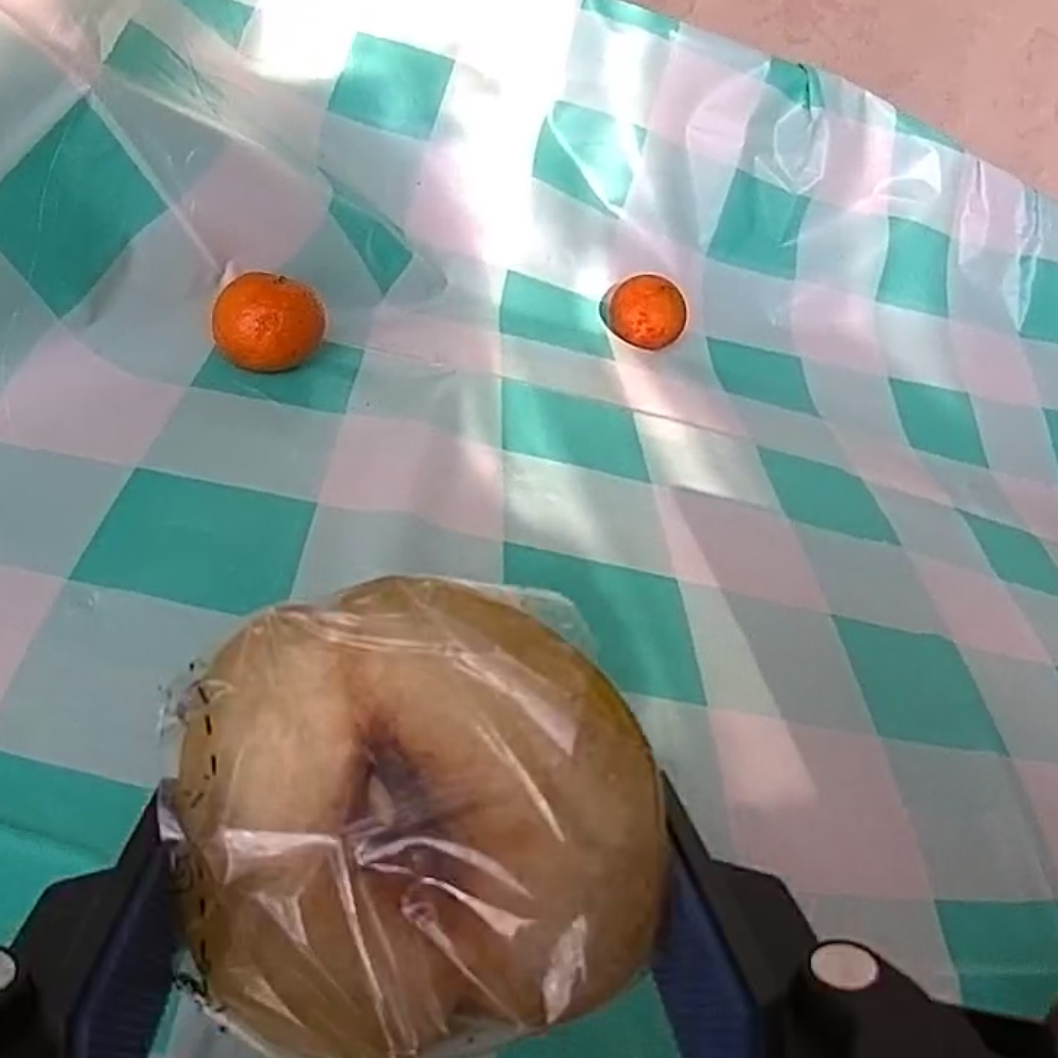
### Let me know whether the small orange fruit @ x=263, y=317 exceeds 3cm in width.
yes

### The small orange fruit @ x=263, y=317 is how far from the camera?
approximately 30.7cm

